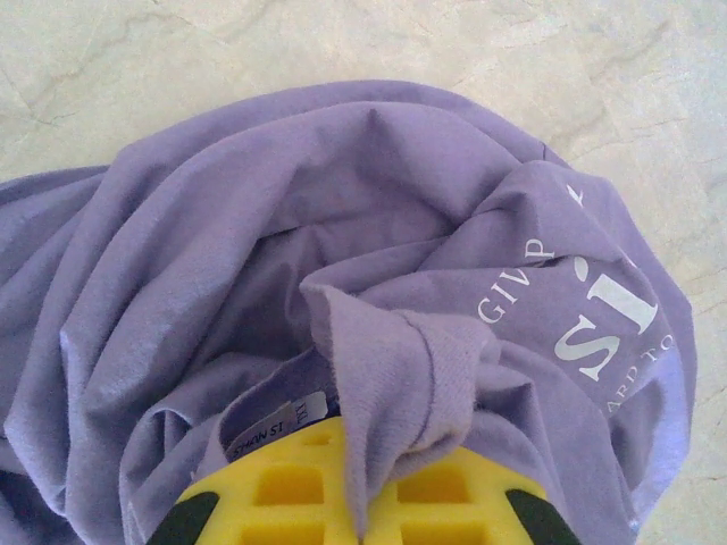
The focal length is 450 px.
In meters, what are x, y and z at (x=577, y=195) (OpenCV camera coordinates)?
(0.095, -0.034, 0.190)

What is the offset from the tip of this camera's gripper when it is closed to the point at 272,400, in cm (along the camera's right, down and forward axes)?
(-2.7, 0.3, 4.3)

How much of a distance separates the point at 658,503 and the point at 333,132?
0.345 m

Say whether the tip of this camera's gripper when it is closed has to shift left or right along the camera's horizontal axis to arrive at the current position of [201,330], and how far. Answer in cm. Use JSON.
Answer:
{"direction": "left", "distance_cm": 5.6}

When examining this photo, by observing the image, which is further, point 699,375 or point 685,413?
point 699,375

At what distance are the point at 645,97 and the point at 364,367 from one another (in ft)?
1.124

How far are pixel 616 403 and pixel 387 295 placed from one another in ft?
0.398

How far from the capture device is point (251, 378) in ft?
0.513

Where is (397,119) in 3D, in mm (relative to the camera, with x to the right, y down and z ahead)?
(15, -57, 165)

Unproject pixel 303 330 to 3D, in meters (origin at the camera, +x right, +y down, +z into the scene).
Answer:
(-0.023, 0.024, 0.192)

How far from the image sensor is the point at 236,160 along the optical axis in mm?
151

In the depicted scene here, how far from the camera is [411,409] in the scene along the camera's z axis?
6.2cm

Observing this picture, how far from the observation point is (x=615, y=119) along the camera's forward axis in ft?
0.969

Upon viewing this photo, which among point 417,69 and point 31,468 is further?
point 417,69

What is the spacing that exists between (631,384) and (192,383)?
0.608 ft

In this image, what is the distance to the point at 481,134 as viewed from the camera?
7.40 inches

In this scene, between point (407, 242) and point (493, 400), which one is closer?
point (493, 400)

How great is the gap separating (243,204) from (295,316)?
0.194 ft

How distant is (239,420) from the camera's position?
129mm

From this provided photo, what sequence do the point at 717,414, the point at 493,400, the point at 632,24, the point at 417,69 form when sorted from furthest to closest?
1. the point at 717,414
2. the point at 632,24
3. the point at 417,69
4. the point at 493,400

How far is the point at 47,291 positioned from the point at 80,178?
0.044 metres

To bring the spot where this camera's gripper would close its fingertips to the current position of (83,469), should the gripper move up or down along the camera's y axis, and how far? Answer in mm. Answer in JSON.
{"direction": "down", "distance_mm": 28}

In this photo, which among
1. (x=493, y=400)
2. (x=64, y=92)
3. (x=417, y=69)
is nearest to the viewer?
(x=493, y=400)

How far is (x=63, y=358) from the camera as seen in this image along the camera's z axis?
147mm

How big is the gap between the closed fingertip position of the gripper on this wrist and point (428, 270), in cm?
9.1

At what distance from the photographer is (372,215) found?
7.88 inches

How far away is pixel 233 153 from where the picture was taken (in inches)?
5.94
